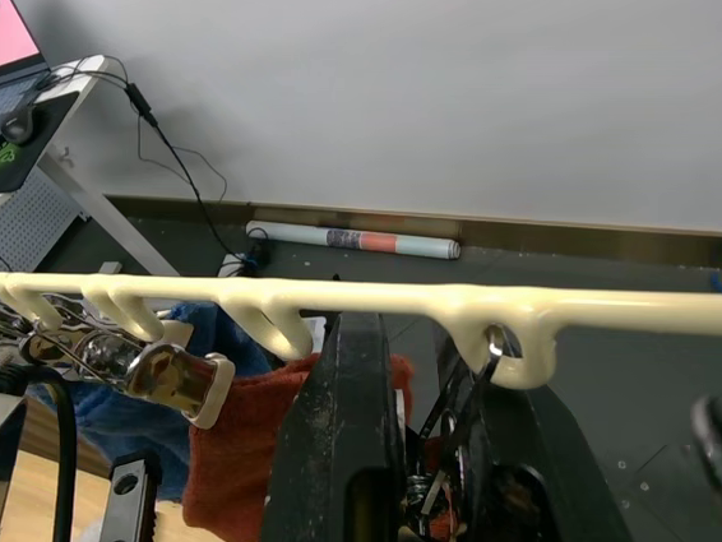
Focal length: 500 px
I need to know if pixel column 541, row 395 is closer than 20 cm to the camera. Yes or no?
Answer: yes
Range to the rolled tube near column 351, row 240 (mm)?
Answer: 1269 mm
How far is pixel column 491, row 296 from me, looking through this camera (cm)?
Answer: 6.6 cm
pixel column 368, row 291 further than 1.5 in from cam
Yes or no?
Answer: yes
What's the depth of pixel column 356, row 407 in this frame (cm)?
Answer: 6.5 cm
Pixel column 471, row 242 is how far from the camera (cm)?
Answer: 114.6 cm
